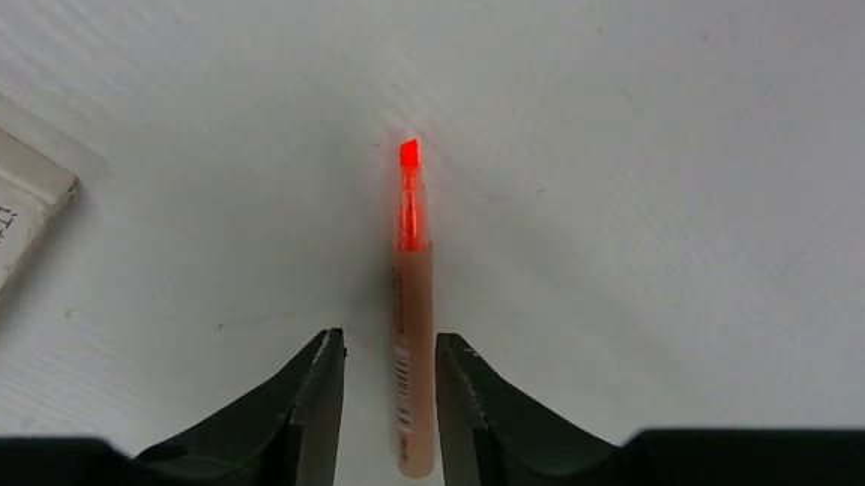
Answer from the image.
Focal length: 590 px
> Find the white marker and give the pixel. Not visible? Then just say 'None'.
None
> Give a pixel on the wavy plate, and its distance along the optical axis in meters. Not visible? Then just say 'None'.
None
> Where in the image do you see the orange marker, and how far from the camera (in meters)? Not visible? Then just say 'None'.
(415, 339), 0.16m
